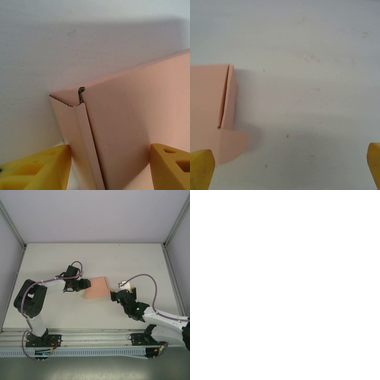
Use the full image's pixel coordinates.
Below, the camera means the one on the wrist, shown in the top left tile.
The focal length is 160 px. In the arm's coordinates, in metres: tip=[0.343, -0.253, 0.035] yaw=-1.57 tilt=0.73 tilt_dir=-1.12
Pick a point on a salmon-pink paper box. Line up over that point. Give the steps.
Salmon-pink paper box: pixel (155, 103)
Going straight down, the gripper lands at: (109, 152)
Error right in the image ≈ 0.024 m
Error up in the image ≈ 0.029 m
Image right, in the arm's axes = (cos(yaw), sin(yaw)) = (cos(-1.57), sin(-1.57)) = (0.001, -1.000)
Image up, in the arm's axes = (-sin(yaw), cos(yaw)) = (1.000, 0.001)
Move = error right × image right + error up × image up = 0.024 × (0.001, -1.000) + 0.029 × (1.000, 0.001) = (0.029, -0.024) m
Goal = tip + move = (0.343, -0.253) + (0.029, -0.024) = (0.372, -0.277) m
Length of the move = √(0.029² + (-0.024)²) = 0.038 m
Lined up to begin with (within 0.02 m)? 0.038 ≥ 0.02, so no
